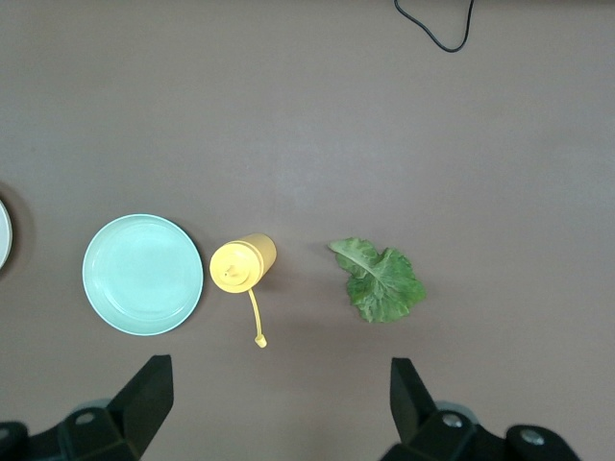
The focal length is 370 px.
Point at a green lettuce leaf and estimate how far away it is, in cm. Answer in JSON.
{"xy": [382, 287], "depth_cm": 59.5}
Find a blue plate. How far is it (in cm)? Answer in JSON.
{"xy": [141, 261], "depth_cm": 61.3}
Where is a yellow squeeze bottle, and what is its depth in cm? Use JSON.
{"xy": [240, 263], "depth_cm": 44.4}
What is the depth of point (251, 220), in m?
0.612
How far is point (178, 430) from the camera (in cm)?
63.5
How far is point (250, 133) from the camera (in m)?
0.605
